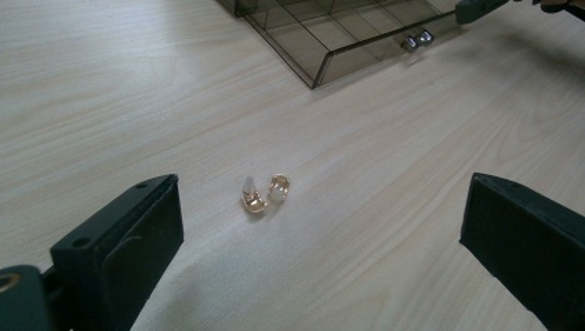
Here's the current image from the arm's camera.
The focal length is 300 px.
- Estimate how far the spot at pixel x=127, y=76 lies from the spot at pixel x=145, y=157 in the physical scene. [centimetres] Answer in JSON.
- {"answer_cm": 6.0}
- Tell me the distance between the spot at pixel x=400, y=36 and the spot at pixel x=3, y=131. [centimetres] Answer in JSON.
- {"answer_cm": 25.2}
- Between the spot at pixel x=251, y=232 and the spot at pixel x=148, y=225, which is nearer the lens? Answer in JSON.
- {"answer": "spot at pixel x=148, y=225"}
- what is distance between the spot at pixel x=148, y=225 and the spot at pixel x=251, y=232
[centimetres] Answer in JSON.
- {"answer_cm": 7.3}
- Give the depth of the spot at pixel x=127, y=76 relative to the camera. [centimetres] Answer in JSON.
- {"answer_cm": 17.5}
- Which one is deeper in the image, the spot at pixel x=145, y=157 or the spot at pixel x=400, y=36? Answer in JSON.
- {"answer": "spot at pixel x=400, y=36"}
- For this image, is the camera closer to the spot at pixel x=3, y=131 or not, when compared with the spot at pixel x=498, y=88? Answer in JSON.
- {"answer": true}
